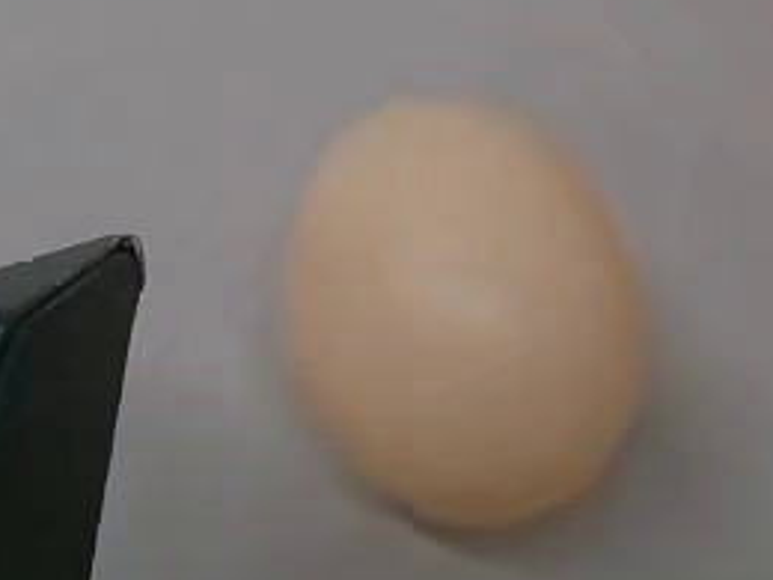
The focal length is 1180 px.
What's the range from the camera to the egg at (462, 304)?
about 11.5 cm

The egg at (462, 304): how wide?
about 3.8 cm

